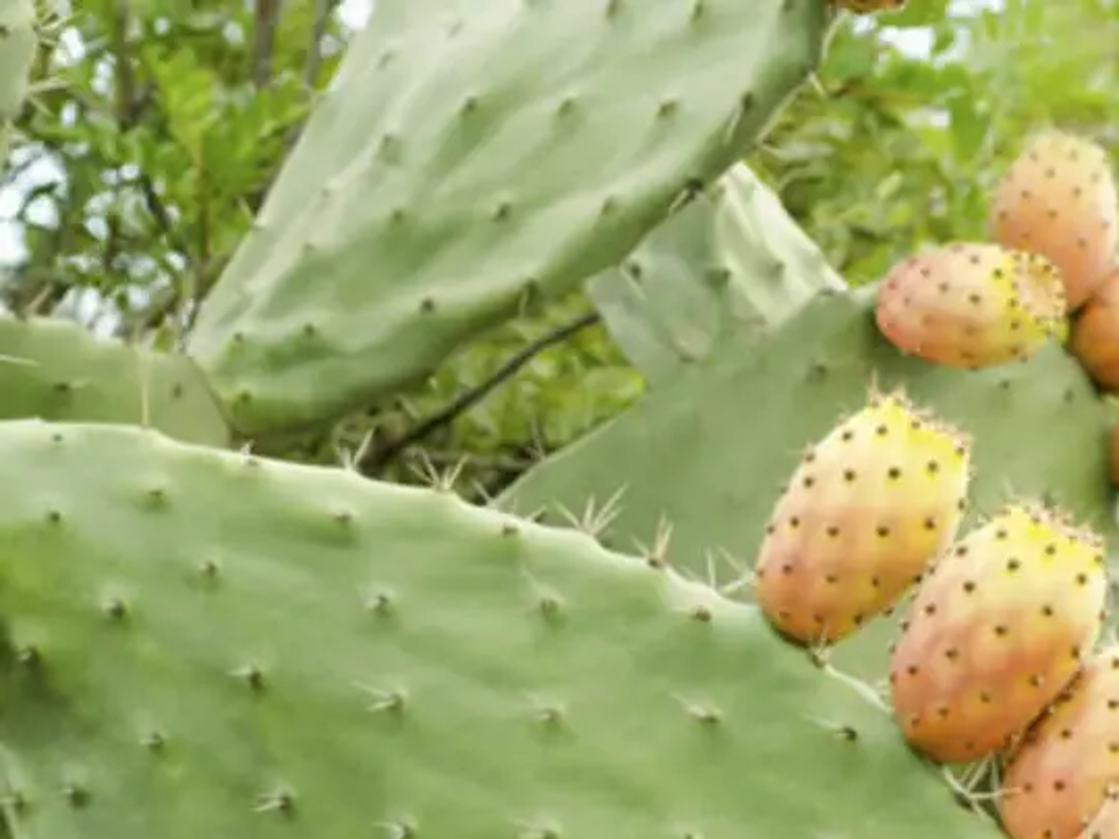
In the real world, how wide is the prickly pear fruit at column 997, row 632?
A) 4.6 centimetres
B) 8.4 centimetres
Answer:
A) 4.6 centimetres
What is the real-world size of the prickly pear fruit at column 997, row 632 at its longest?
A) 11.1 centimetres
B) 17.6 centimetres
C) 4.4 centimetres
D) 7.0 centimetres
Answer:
D) 7.0 centimetres
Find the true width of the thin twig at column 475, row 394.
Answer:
0.6 centimetres
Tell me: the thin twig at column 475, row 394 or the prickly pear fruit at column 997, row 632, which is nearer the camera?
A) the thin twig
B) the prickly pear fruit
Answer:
B) the prickly pear fruit
